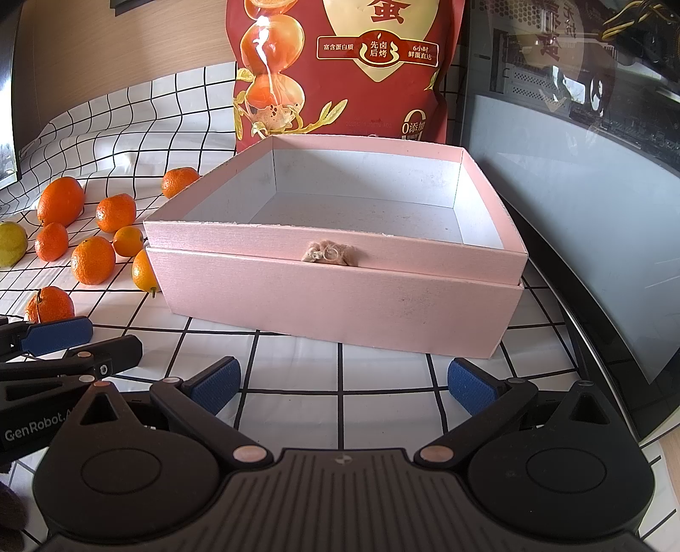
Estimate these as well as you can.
3D distance between point [310, 407] and point [249, 57] (centimetres):
35
more distant: point [220, 175] or point [310, 407]:
point [220, 175]
deeper of point [432, 212] and point [449, 280]:
point [432, 212]
distance from camera to point [249, 57] (centimetres):
27
